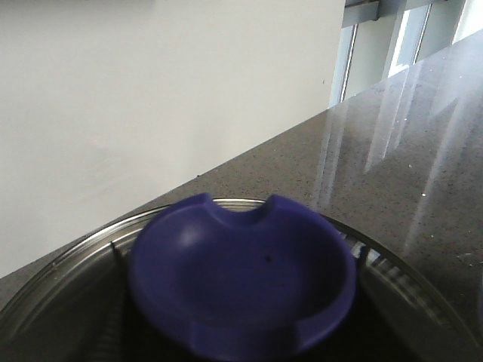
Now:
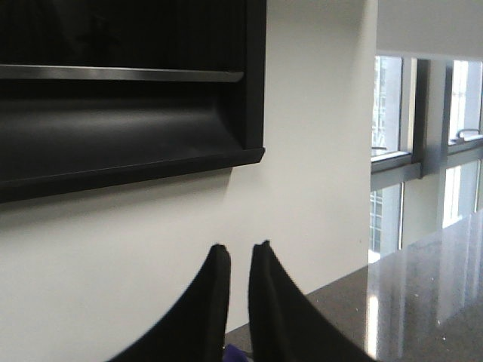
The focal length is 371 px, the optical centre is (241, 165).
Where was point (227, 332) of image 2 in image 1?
[167, 190]
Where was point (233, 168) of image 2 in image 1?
out of view
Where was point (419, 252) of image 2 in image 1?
[381, 95]
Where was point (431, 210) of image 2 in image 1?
[380, 56]
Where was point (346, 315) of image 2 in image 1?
[308, 164]
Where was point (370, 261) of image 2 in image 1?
[330, 105]
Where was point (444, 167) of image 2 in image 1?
[403, 6]
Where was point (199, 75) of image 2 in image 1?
out of view
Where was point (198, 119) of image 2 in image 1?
out of view
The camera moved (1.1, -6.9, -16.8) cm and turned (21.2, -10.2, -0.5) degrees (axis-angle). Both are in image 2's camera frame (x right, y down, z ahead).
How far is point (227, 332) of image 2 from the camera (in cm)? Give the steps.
In image 1: (167, 190)
Lens distortion: small
Corrected for the turn = (167, 190) rotated by (-21.2, 10.2, 0.5) degrees = (230, 336)
Shift in y = 336 - 332 = 4 px, too small to triangulate
Estimated depth ≈ 63.6 cm
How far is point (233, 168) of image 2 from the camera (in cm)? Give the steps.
In image 1: out of view, so can't triangulate
Estimated depth ≈ 59.4 cm
